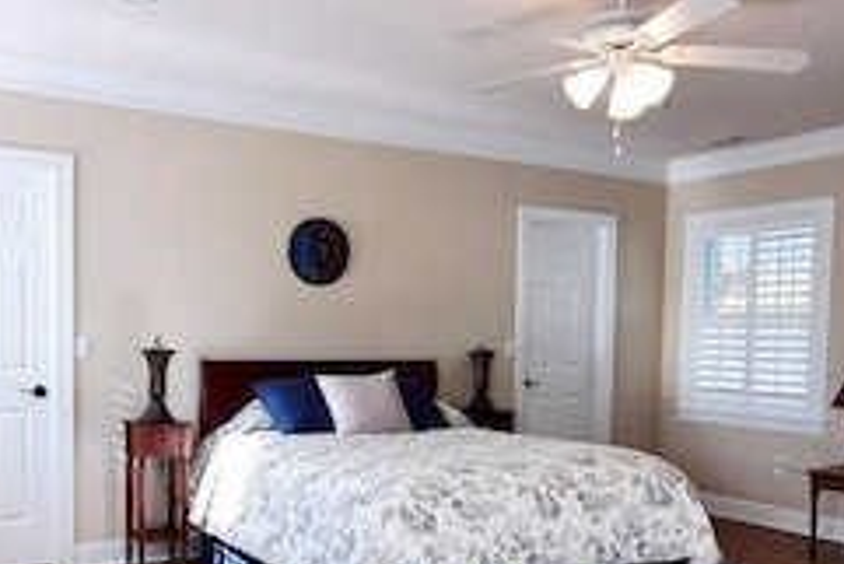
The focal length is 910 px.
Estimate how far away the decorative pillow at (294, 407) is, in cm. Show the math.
Endpoints: (256, 400), (326, 400)
Real size ≈ 36.1 cm
Apparent size = 326 − 256 = 70 px
Depth = focal length × real size / apparent size = 910 × 36.1 / 70 = 469.3 cm
